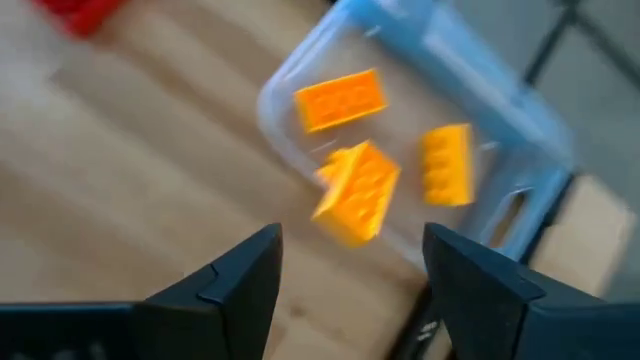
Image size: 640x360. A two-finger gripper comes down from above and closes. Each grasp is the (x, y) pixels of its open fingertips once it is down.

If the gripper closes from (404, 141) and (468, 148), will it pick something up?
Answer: Yes

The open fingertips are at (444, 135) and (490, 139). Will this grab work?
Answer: No

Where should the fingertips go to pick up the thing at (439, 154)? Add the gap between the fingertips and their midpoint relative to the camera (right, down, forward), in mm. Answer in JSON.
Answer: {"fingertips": [[431, 124], [435, 213]], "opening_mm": 79, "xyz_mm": [95, -12, 287]}

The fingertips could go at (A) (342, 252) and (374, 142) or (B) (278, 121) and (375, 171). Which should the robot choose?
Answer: A

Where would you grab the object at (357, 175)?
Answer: [[333, 247], [371, 140]]

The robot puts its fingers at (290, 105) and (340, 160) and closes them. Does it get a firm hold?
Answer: No

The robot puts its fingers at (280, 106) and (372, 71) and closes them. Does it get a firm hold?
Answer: Yes

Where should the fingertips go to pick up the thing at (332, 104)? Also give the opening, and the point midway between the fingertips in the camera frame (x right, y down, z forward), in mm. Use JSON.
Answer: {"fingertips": [[319, 79], [343, 135]], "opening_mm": 50, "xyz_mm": [5, -61, 268]}

